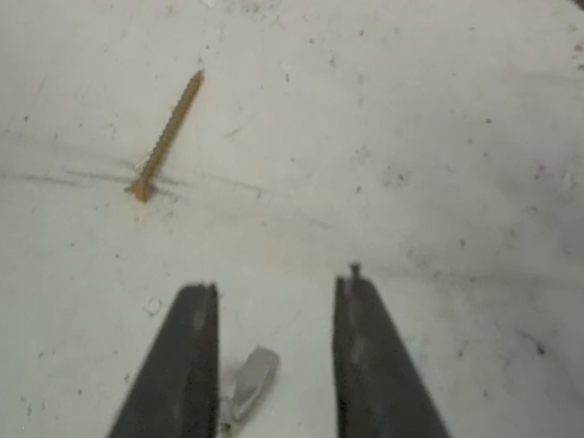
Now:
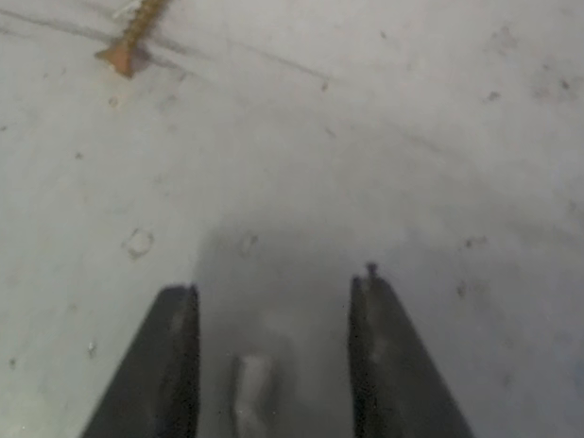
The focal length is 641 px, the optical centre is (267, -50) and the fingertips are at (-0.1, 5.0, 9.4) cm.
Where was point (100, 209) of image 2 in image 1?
[130, 287]
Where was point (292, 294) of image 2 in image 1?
[245, 329]
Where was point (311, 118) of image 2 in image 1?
[252, 216]
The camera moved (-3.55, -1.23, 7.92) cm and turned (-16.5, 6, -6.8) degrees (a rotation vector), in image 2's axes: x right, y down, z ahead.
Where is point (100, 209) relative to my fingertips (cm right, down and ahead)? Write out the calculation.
Same point in image 1: (130, 287)
Lens distortion: small, but non-square pixels can throw off triangulation
Depth by eye: about 10.6 cm
Right of the camera: about -2.8 cm
Down from the camera: about 4.0 cm
From the fingertips = (right, down, depth) - fingertips = (-2.8, 4.0, 10.6) - (-0.1, 5.0, 9.4) = (-2.7, -1.0, 1.2) cm
Between the fingers? no
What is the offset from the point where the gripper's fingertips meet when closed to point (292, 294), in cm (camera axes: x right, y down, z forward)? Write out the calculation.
Same point in image 1: (245, 329)
Lens distortion: small
Corrected for the turn = (245, 329) rotated by (16.5, -6, 6.8) degrees = (153, 106)
Shift in y = 106 - 294 = -188 px
Pixels from centre = 106 - (-50) = 156 px
Depth = (focal length * move down - pixels from centre * move ahead) / shift = (641 * (-1.23) - 156 * 7.92) / (-188) = (-788.43 - 1235.52) / (-188) = -2023.95 / (-188) = 10.8 cm
Right of the camera: about 0.4 cm
Down from the camera: about 5.4 cm
From the fingertips = (right, down, depth) - fingertips = (0.4, 5.4, 10.8) - (-0.1, 5.0, 9.4) = (0.5, 0.4, 1.4) cm
Between the fingers? maybe
